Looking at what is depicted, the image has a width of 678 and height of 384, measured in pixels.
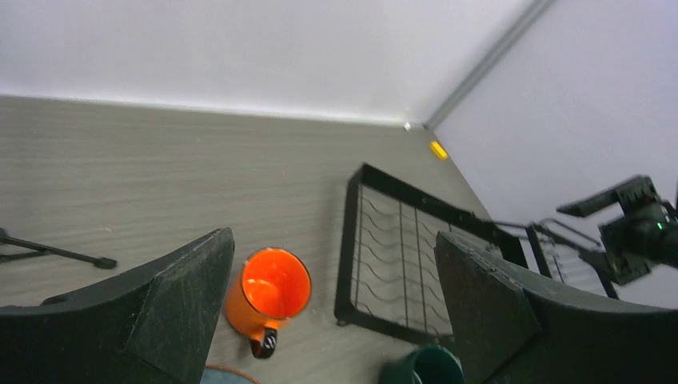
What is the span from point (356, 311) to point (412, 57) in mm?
579

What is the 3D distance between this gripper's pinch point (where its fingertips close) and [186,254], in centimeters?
6.1

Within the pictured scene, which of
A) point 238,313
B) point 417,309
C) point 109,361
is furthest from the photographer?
point 417,309

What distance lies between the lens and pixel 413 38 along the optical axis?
735 millimetres

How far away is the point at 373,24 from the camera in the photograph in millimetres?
659

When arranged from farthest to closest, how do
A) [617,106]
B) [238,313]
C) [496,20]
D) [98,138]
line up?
[496,20] > [617,106] > [98,138] > [238,313]

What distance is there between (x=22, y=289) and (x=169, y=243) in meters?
0.148

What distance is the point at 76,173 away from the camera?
45.2 cm

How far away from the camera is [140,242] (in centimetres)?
43.9

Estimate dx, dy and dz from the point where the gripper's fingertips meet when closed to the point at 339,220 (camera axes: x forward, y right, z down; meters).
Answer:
(0.477, 0.004, 0.032)

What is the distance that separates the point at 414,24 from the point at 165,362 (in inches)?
29.63

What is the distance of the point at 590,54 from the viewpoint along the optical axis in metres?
0.730

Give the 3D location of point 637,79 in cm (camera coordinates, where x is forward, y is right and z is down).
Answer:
(67.5, 59.0, -22.4)

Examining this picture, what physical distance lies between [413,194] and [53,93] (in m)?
0.618

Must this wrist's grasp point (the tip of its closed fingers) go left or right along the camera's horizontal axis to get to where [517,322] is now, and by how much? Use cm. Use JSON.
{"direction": "right", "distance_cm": 4.5}

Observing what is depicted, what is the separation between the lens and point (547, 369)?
6.9cm

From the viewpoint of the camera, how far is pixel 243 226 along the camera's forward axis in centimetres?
52.4

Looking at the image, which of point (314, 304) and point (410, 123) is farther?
point (410, 123)

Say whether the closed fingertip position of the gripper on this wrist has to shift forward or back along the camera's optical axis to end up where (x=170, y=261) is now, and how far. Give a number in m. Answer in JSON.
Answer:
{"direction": "back", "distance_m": 0.048}

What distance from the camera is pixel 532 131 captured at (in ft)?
2.734

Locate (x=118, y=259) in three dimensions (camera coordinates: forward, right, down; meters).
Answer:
(0.415, -0.267, 0.081)

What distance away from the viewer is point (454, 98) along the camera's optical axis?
966 millimetres

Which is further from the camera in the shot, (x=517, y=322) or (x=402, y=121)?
(x=402, y=121)

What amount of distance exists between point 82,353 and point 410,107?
3.109ft

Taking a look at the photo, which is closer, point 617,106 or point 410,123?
point 617,106

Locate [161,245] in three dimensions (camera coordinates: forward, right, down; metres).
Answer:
(0.449, -0.233, 0.068)

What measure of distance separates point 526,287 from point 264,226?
49.0cm
